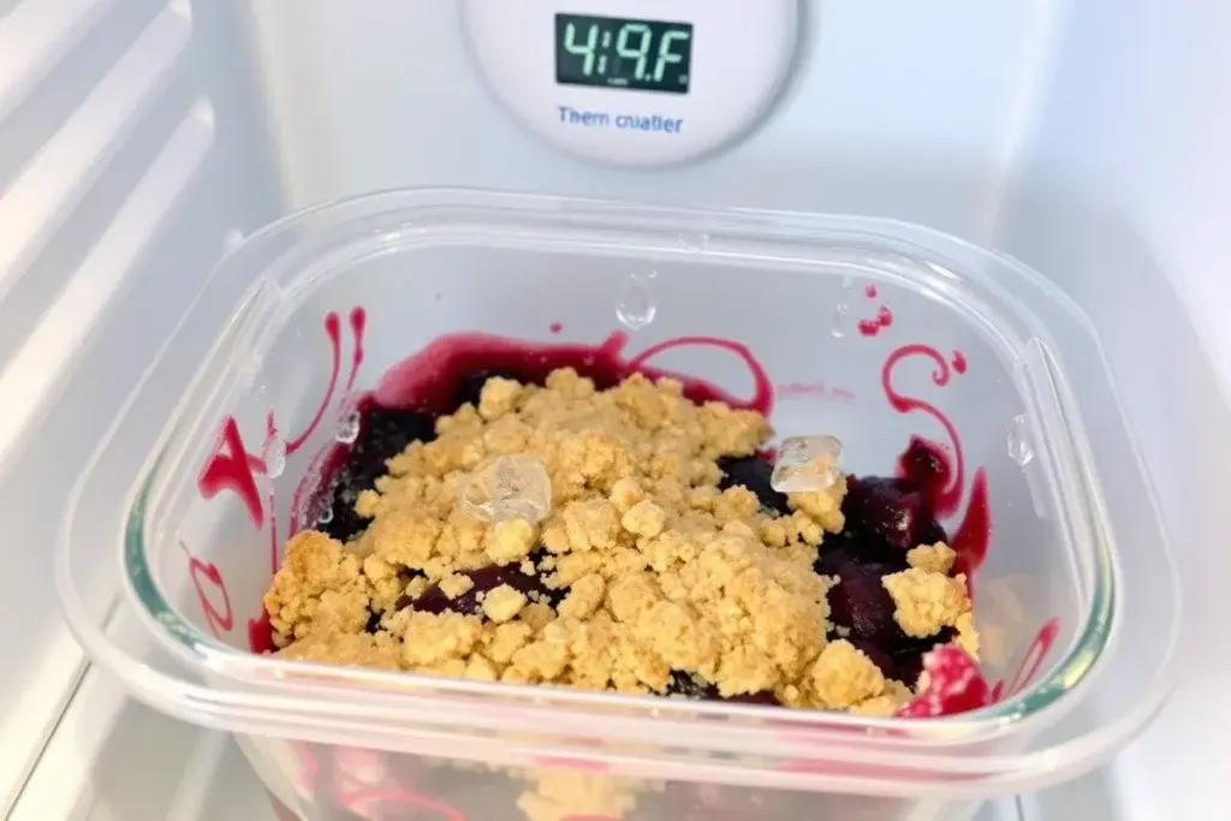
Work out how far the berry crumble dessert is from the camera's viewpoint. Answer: 0.364 metres
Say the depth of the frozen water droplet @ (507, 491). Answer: 0.377 metres
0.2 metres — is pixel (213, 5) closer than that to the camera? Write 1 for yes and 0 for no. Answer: 0
